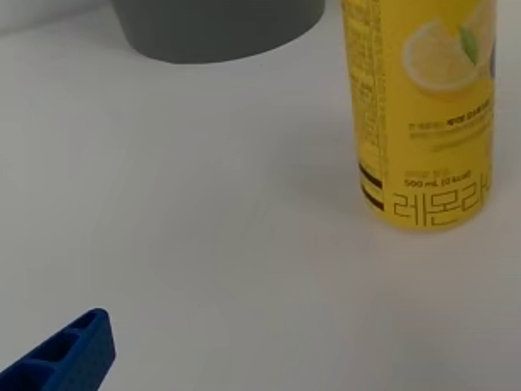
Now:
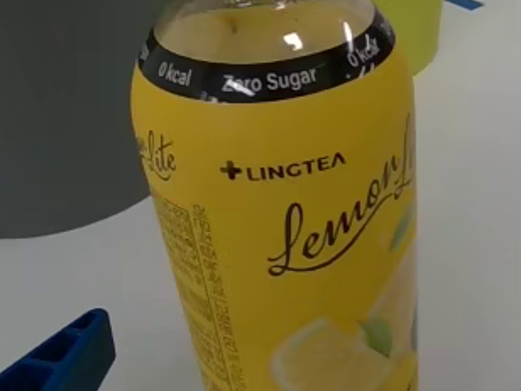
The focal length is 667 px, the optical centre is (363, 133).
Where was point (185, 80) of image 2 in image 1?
out of view
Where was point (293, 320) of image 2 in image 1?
[419, 19]
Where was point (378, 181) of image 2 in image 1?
out of view
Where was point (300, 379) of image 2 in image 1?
[419, 67]
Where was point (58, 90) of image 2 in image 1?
out of view
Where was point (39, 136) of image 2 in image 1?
out of view
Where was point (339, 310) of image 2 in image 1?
[446, 15]
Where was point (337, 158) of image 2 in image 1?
out of view
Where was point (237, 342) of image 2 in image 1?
[383, 38]
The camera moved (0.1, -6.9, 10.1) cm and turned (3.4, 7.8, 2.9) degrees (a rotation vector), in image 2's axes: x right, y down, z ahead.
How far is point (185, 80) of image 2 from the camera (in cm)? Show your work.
Same point in image 1: out of view, so can't triangulate
Depth ≈ 12.6 cm
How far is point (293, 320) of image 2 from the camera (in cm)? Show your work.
Same point in image 1: (419, 19)
Lens distortion: small
Corrected for the turn = (419, 19) rotated by (-3.4, -7.8, -2.9) degrees = (323, 59)
Shift in y = 59 − 320 = -261 px
Pixels from centre = 59 − 133 = -74 px
Depth = (focal length × move down − pixels from centre × move ahead) ÷ shift = (667 × (-6.9) − (-74) × 10.1) ÷ (-261) = (-4602.3 − (-747.4)) ÷ (-261) = -3854.9 ÷ (-261) = 14.8 cm
